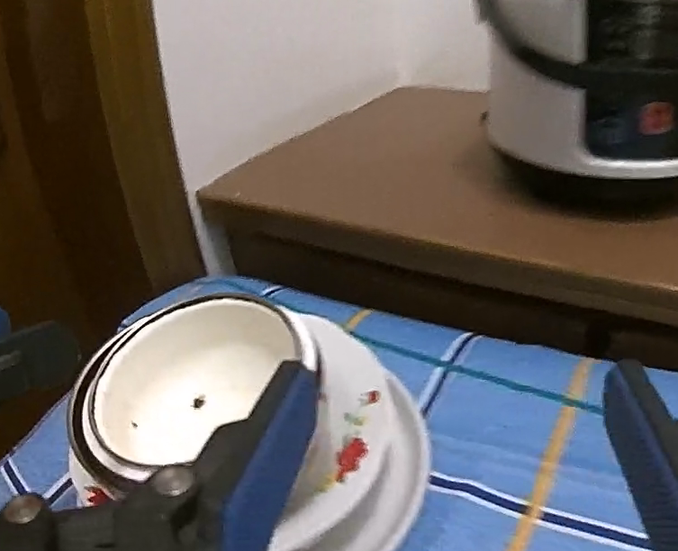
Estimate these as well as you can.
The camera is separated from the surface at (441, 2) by 67 centimetres.
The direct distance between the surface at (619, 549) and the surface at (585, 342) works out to 17 centimetres.
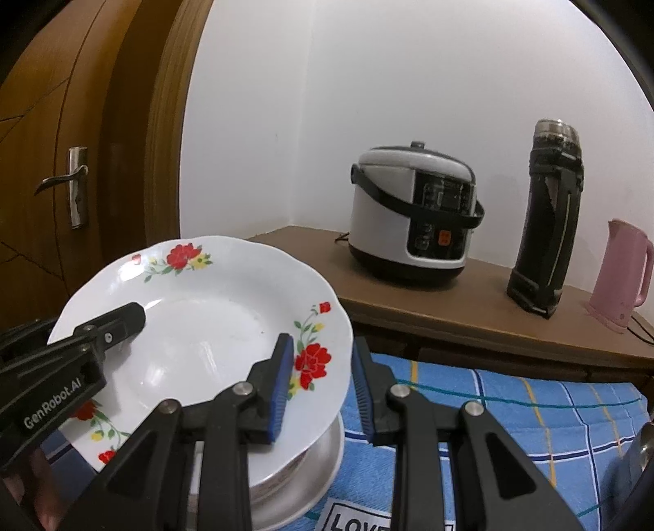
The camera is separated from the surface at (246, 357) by 14 centimetres.
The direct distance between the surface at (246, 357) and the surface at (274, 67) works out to 62 centimetres.
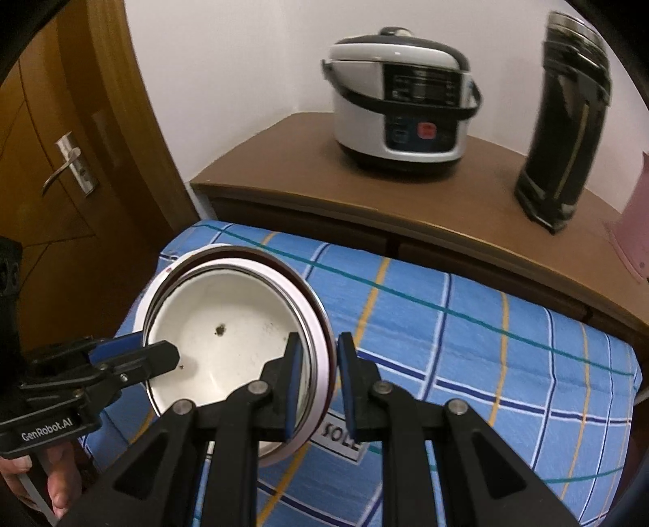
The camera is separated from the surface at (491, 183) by 31 centimetres.
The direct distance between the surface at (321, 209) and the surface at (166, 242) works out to 36 centimetres.
